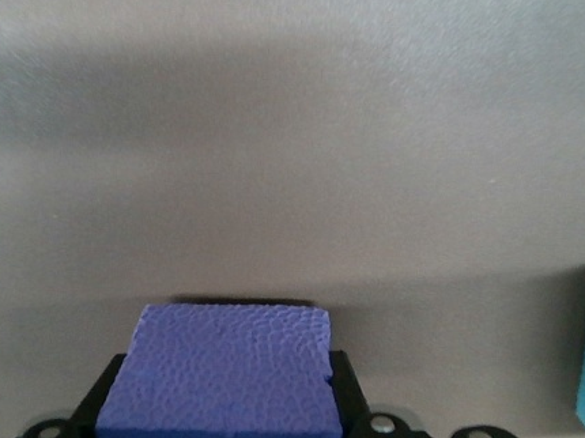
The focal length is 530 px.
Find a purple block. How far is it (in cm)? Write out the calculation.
Position in the image: (218, 414)
Endpoints: (105, 404), (335, 404)
Apparent size = 335 - 105 = 230 px
Physical size ≈ 5.3 cm
Distance = focal length * physical size / apparent size = 530 * 5.3 / 230 = 12.2 cm
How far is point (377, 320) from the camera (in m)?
0.179
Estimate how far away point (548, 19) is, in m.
0.155
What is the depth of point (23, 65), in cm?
16.3
